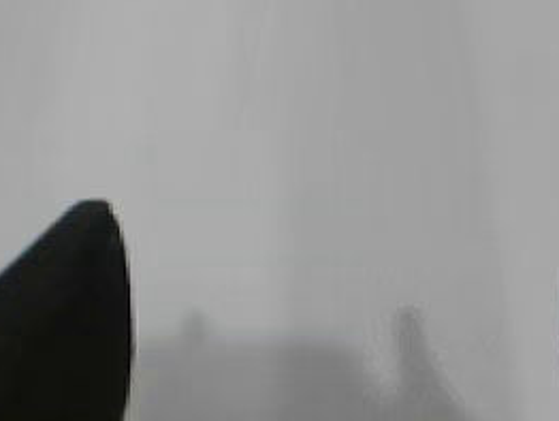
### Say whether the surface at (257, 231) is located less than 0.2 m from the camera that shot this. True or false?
false

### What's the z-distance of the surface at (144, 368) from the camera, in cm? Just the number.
26.4

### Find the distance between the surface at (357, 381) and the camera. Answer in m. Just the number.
0.261

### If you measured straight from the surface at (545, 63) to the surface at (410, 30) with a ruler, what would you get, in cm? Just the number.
4.0

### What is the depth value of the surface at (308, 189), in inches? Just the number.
11.1

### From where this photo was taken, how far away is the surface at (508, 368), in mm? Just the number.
260

